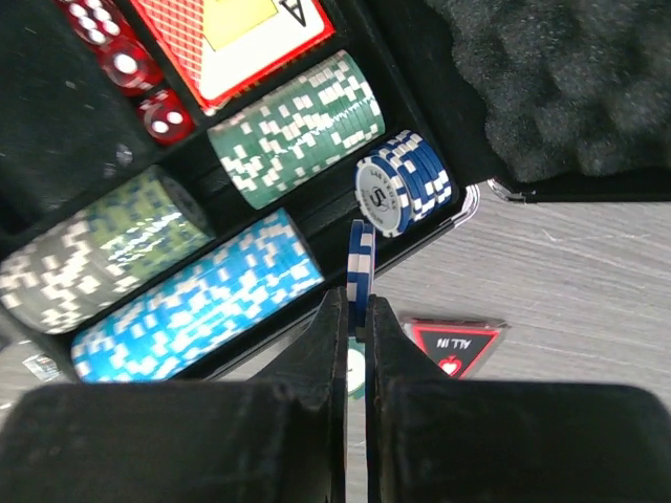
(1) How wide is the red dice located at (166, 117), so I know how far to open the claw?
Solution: 18mm
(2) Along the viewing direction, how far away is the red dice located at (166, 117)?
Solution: 190mm
